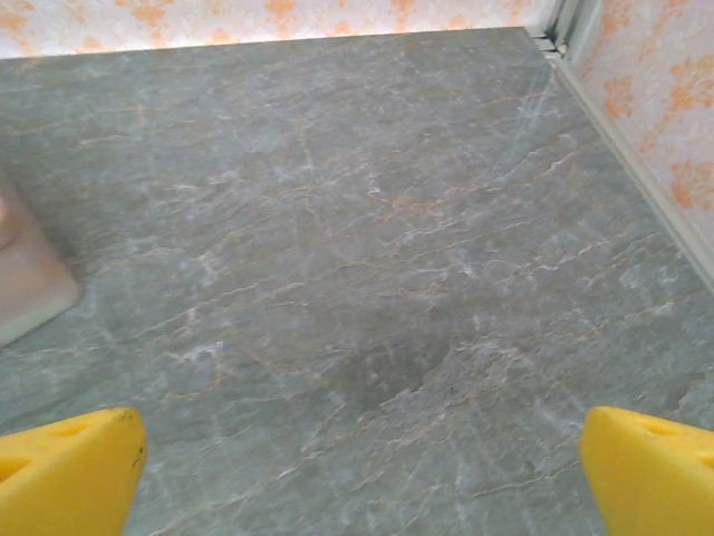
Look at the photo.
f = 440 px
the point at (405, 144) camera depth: 391 mm
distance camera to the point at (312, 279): 308 mm
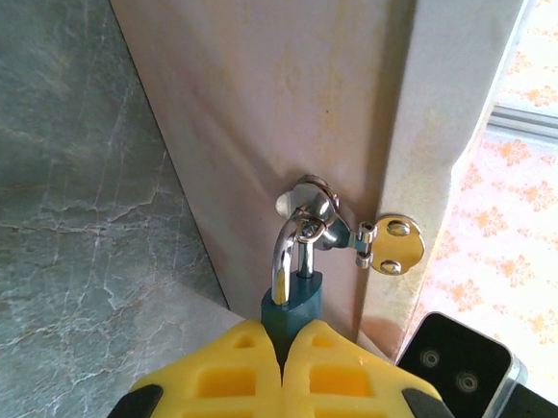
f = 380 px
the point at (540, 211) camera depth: 664 mm
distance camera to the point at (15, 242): 87 mm
